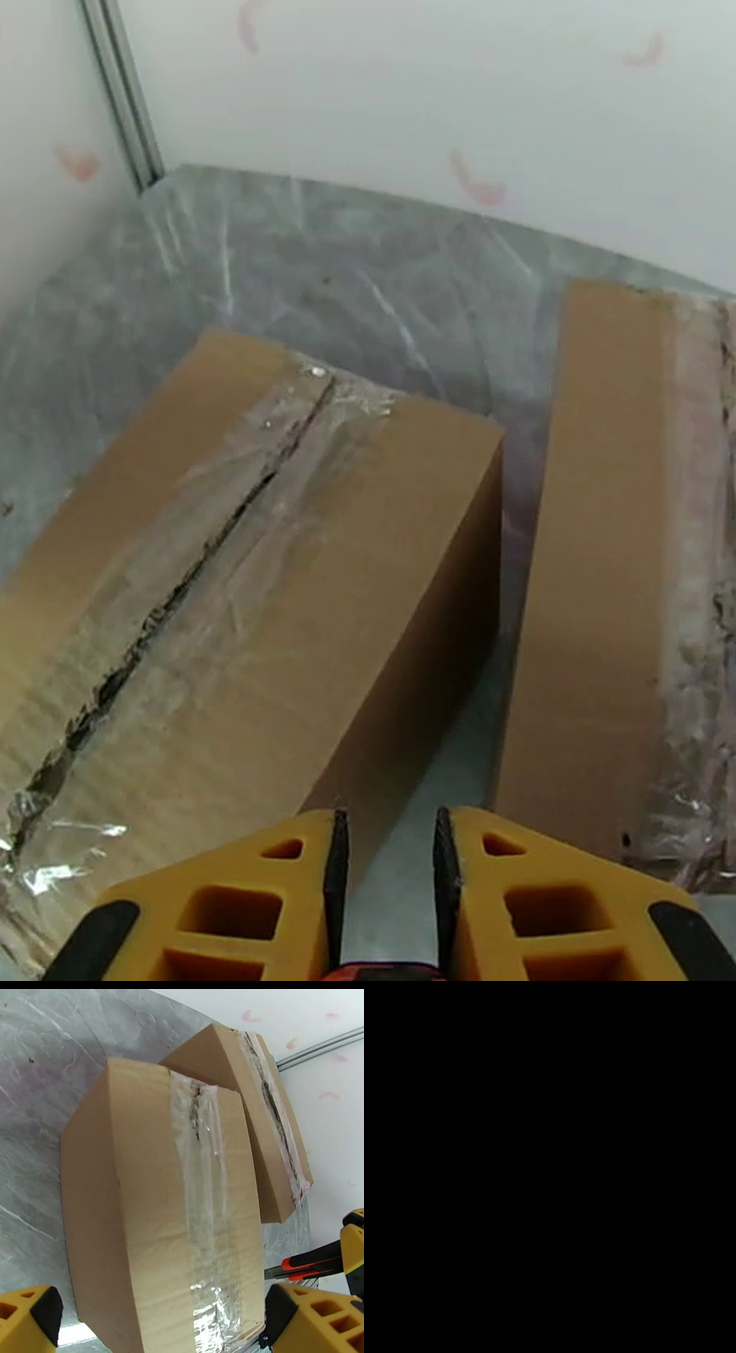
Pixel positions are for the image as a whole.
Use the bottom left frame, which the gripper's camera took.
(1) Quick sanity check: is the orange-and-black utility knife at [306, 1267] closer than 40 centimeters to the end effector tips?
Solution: Yep
